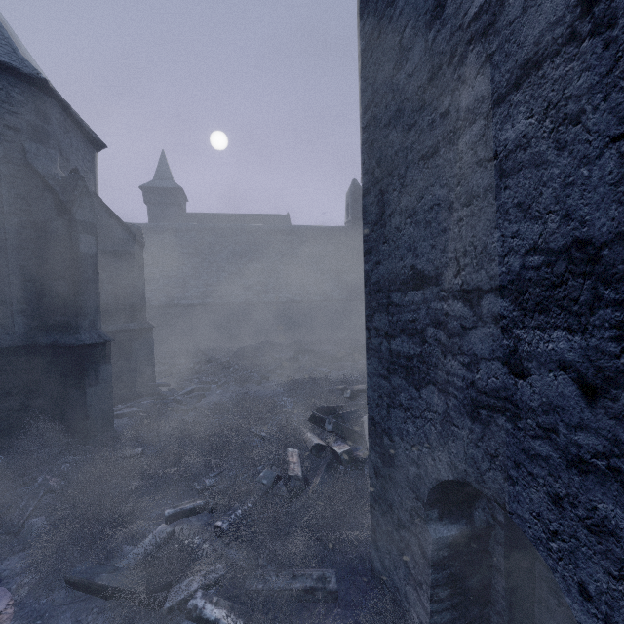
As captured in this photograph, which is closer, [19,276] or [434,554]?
[434,554]

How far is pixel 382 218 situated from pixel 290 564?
147 inches

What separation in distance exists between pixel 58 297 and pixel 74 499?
3689mm

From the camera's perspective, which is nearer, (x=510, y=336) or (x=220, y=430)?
(x=510, y=336)

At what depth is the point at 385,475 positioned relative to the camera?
9.73 ft

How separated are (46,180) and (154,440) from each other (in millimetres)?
5646

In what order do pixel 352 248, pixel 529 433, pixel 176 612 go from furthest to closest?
1. pixel 352 248
2. pixel 176 612
3. pixel 529 433

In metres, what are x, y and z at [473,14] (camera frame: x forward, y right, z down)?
(1.66, 0.86, -1.58)

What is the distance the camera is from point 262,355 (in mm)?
14039

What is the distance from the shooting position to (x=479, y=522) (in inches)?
92.8

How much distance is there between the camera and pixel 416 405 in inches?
93.3

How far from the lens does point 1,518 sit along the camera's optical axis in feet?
13.6

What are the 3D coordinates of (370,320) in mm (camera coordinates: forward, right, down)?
(3178, 591, 84)

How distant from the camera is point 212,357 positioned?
12969 millimetres

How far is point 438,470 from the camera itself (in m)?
2.13

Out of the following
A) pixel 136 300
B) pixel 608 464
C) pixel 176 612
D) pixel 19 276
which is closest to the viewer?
pixel 608 464

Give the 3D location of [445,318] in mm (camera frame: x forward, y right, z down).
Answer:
(1996, 851, 41)

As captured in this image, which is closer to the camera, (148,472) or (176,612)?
(176,612)

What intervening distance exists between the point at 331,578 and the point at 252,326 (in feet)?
55.9

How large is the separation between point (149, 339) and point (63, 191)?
188 inches

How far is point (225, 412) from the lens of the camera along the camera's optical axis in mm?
7699

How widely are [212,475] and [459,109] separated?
567cm

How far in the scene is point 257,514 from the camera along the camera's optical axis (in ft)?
12.8
